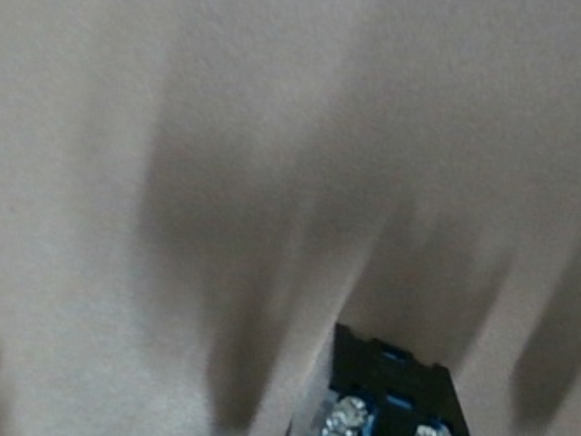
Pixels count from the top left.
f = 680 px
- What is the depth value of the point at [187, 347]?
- 16.1 centimetres from the camera.
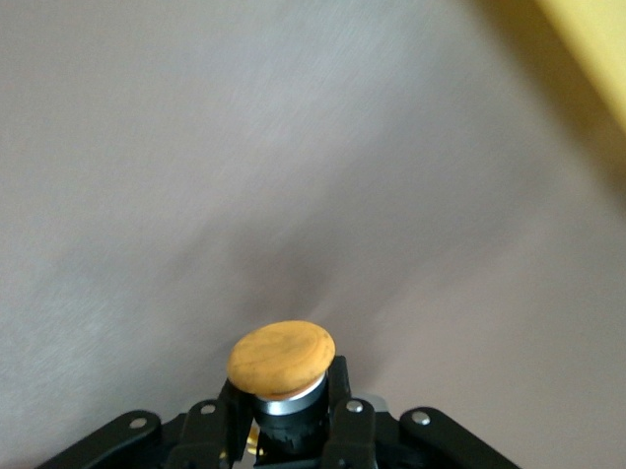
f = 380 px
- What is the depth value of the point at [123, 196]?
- 17.1 centimetres from the camera.
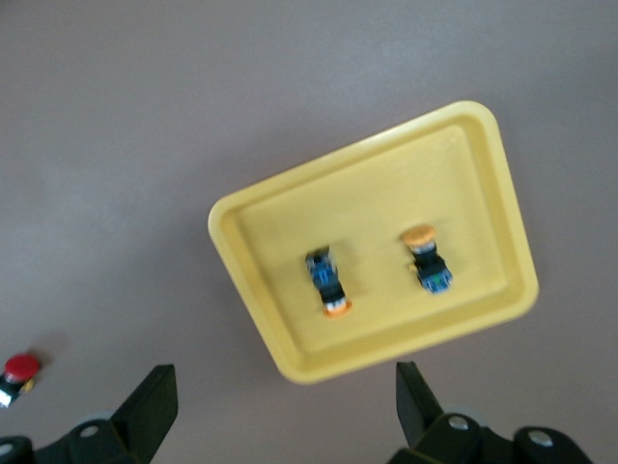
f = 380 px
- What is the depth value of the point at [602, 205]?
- 42.6 centimetres from the camera.
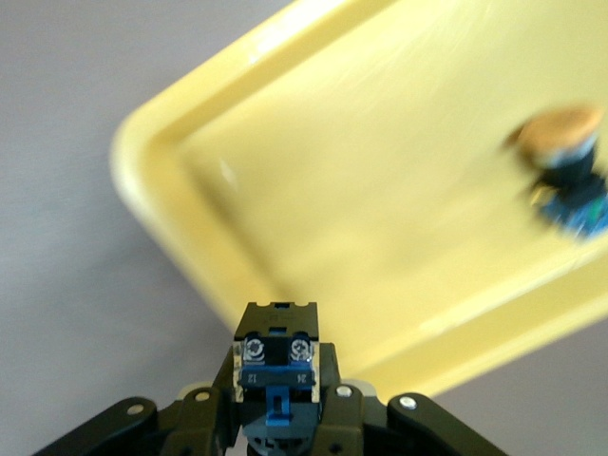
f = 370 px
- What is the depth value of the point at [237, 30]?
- 19.2 centimetres from the camera.
